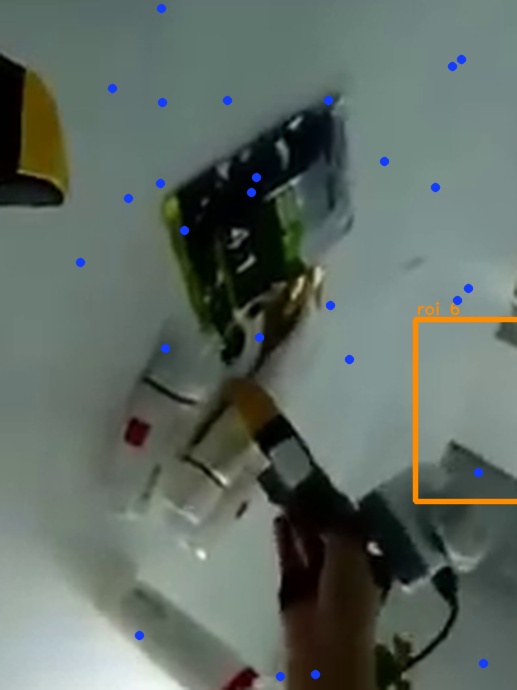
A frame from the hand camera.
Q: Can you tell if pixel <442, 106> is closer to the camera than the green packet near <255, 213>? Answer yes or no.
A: no
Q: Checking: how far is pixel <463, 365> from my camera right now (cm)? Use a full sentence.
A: The estimated depth of pixel <463, 365> from the camera is 101.6 centimeters.
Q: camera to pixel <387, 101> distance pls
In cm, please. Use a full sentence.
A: The camera depth at pixel <387, 101> is 39.9 centimeters.
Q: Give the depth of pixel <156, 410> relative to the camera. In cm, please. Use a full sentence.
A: The camera is separated from pixel <156, 410> by 32.3 centimeters.
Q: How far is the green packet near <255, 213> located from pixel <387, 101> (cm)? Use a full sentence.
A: The distance separating the green packet near <255, 213> and pixel <387, 101> is roughly 15.7 centimeters.
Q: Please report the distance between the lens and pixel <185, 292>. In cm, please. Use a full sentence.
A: In camera coordinates, pixel <185, 292> has a depth of 32.9 centimeters.
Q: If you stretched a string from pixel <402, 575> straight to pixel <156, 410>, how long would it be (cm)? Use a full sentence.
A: The straight-line distance between pixel <402, 575> and pixel <156, 410> is 17.9 centimeters.
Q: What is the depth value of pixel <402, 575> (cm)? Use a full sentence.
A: The distance between the lens and pixel <402, 575> is 30.5 centimeters.
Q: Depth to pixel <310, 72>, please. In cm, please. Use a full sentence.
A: In camera coordinates, pixel <310, 72> has a depth of 32.2 centimeters.
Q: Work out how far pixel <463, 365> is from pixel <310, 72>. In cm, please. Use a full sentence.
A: Pixel <463, 365> and pixel <310, 72> sit about 80.8 centimeters from each other.
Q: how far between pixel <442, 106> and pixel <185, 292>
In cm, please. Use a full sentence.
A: Measured point to point, pixel <442, 106> and pixel <185, 292> are 32.1 centimeters apart.
